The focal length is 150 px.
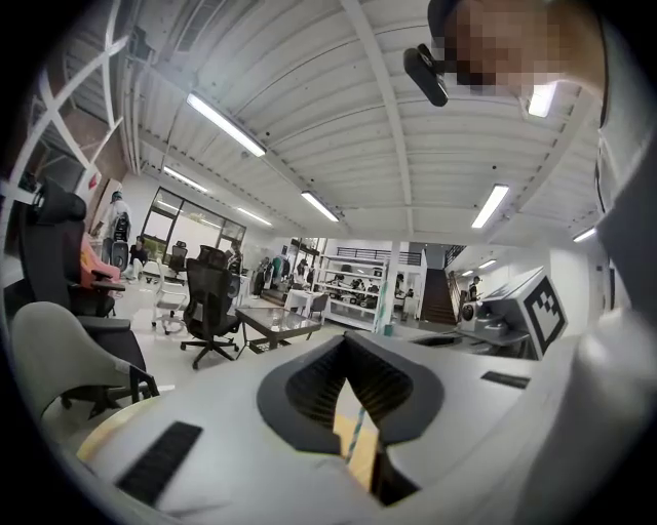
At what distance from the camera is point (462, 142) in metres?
1.193

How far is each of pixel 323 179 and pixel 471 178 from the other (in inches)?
92.97

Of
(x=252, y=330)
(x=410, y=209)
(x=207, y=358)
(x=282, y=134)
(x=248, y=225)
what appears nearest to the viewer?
(x=207, y=358)

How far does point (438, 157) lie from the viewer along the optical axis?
153.3 cm

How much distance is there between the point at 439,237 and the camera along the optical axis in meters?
3.504

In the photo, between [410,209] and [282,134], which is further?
[410,209]

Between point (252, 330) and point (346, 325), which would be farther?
point (346, 325)

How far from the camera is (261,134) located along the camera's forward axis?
5.488ft

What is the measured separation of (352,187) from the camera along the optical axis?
2.642 metres

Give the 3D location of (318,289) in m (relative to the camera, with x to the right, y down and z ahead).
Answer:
(-0.536, 0.869, 4.100)

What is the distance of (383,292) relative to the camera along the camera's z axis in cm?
365.1

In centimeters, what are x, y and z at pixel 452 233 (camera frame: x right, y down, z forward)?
(287.3, -62.0, 337.7)

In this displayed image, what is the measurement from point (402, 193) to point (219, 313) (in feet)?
9.888

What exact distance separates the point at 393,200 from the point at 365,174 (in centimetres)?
83.4

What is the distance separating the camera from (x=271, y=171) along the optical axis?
98.35 inches

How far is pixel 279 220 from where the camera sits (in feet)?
14.689

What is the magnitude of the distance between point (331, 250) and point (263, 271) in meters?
2.290

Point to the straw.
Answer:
(354, 437)
